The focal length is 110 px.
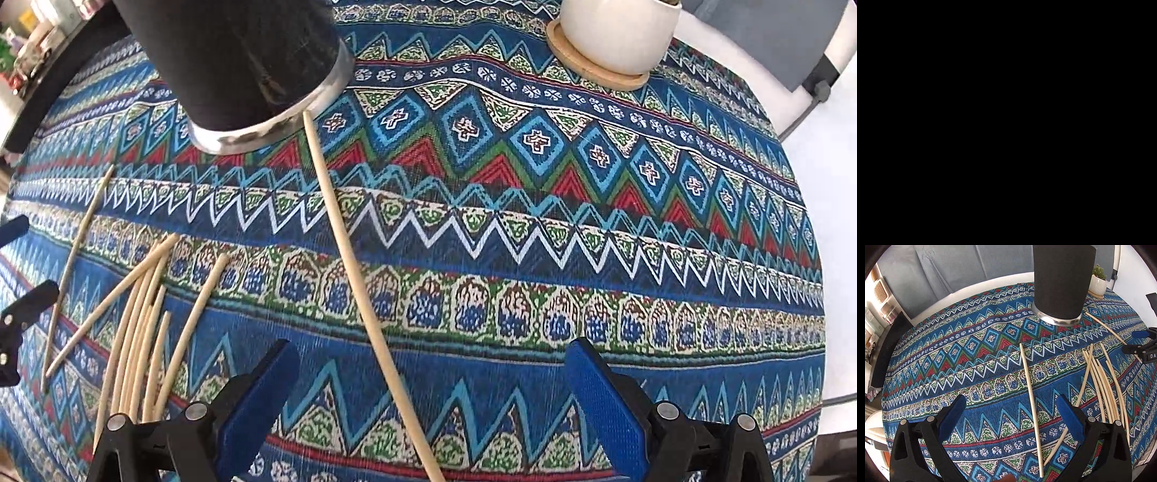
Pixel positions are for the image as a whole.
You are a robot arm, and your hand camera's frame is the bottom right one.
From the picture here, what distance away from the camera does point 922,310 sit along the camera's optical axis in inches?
13.22

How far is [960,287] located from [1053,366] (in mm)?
428

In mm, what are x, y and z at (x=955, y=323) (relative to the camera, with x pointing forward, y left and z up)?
(230, 130, 95)

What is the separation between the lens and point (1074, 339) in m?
0.170

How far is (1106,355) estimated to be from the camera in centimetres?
14.6

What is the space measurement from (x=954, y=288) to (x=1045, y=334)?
392mm

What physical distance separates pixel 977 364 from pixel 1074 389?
0.145 meters

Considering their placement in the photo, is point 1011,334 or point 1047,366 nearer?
point 1047,366

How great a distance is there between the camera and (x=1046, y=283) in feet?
0.455

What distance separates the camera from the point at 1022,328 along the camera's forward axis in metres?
0.194

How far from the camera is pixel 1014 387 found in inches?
5.67

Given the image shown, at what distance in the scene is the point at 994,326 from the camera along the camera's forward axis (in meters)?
0.198

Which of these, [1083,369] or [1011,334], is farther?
[1011,334]

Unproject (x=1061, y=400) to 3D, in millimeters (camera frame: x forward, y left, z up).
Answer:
(97, -50, -35)

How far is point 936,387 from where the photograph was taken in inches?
6.23

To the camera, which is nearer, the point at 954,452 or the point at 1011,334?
the point at 954,452

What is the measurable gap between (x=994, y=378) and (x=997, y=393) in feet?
0.070
